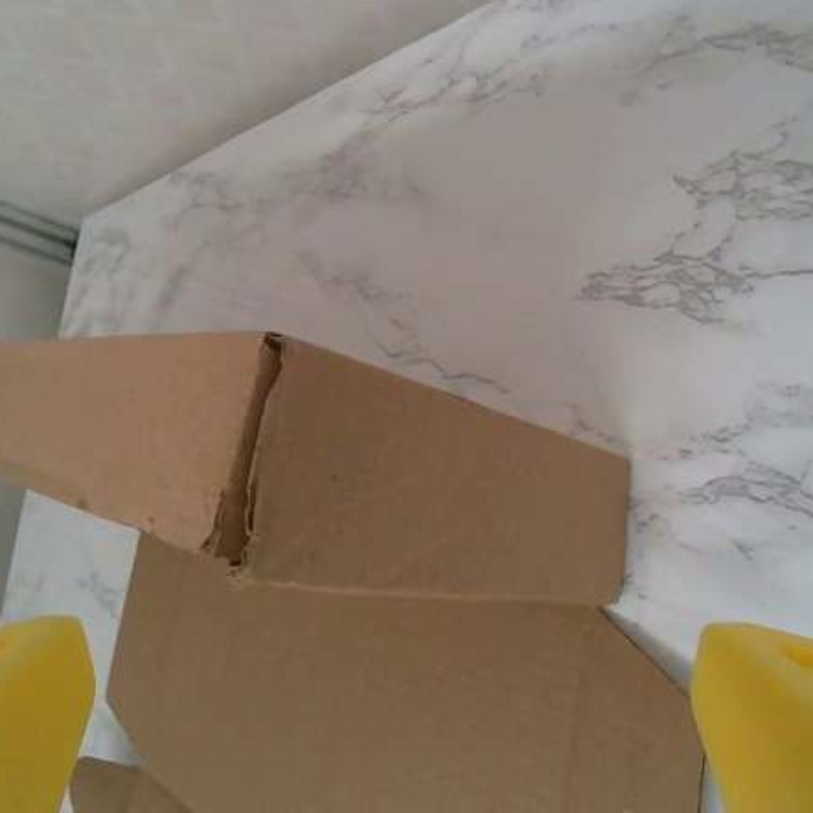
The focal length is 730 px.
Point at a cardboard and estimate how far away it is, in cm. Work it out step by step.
Pixel: (274, 455)
Edge pixels: (244, 580), (267, 333)
Apparent span = sqrt((267 - 244)^2 + (580 - 333)^2) = 248 px
True span ≈ 5.0 cm
Distance = focal length * true span / apparent span = 730 * 5.0 / 248 = 14.7 cm
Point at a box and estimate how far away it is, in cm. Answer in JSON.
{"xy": [365, 628], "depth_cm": 32.7}
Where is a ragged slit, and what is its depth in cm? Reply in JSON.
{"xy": [234, 510], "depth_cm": 14.4}
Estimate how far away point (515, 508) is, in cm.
20.6
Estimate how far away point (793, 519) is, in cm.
21.9
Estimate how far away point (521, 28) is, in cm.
34.9
